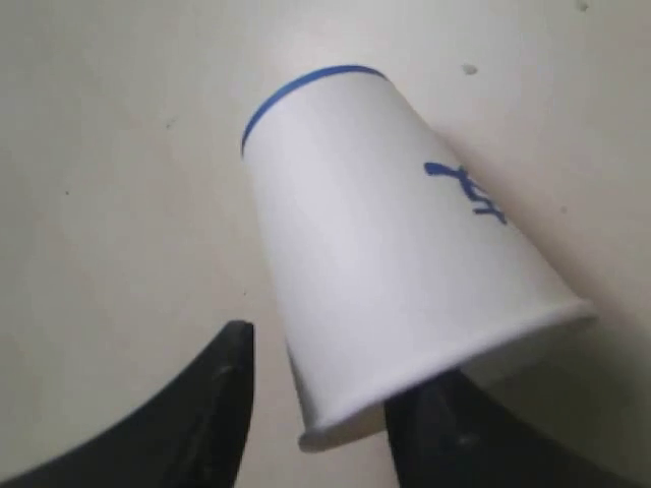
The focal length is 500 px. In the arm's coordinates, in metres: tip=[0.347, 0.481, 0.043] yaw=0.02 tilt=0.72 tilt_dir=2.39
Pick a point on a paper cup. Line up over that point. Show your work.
Paper cup: at (397, 255)
Going straight down, the gripper lands at: (411, 336)
Offset right in the picture ~ 0.026 m (measured in the arm's xy plane; from this camera angle, the point appears left of the landing spot)
Offset up in the picture ~ 0.022 m
Picture right, in the arm's axes = (cos(yaw), sin(yaw)) = (cos(0.02), sin(0.02)) = (1.000, 0.020)
Picture up, in the arm's axes = (-sin(yaw), cos(yaw)) = (-0.020, 1.000)
Move = offset right * picture right + offset up * picture up = 0.026 * (1.000, 0.020) + 0.022 * (-0.020, 1.000) = (0.026, 0.023) m
Target = tip + move = (0.347, 0.481) + (0.026, 0.023) = (0.373, 0.504) m
Length of the move = sqrt(0.026**2 + 0.023**2) = 0.035 m
Lined up before moving (within 0.02 m)? 0.035 >= 0.02, so no
